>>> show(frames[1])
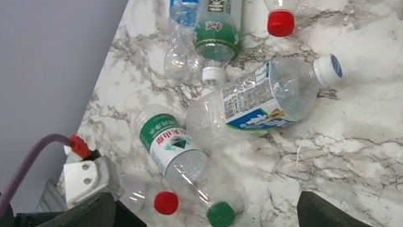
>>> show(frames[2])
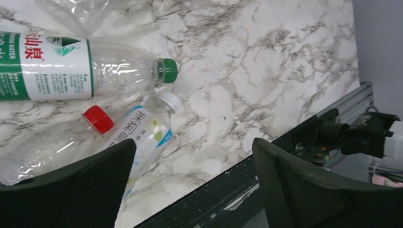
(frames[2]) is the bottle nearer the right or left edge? left
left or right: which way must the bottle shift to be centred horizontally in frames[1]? left
